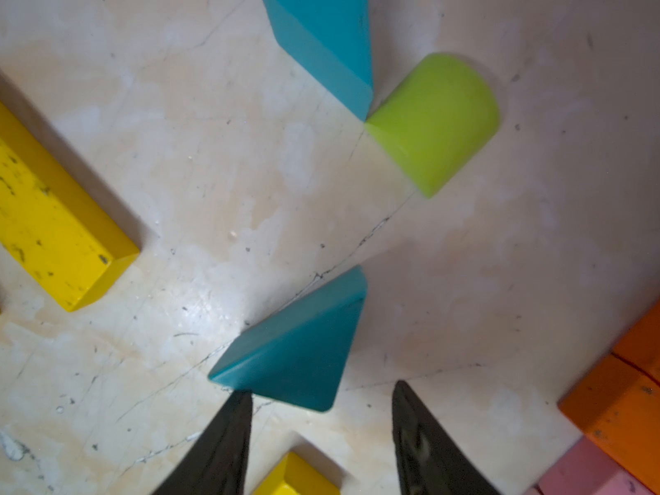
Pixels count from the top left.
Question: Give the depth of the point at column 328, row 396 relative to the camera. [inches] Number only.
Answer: 3.5

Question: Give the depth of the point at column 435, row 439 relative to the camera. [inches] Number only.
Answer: 2.9

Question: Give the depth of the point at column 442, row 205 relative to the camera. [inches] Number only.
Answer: 4.2

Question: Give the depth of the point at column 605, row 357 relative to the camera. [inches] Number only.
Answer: 4.5

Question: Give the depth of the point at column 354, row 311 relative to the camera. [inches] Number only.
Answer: 3.2

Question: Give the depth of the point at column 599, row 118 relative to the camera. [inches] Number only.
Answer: 4.1

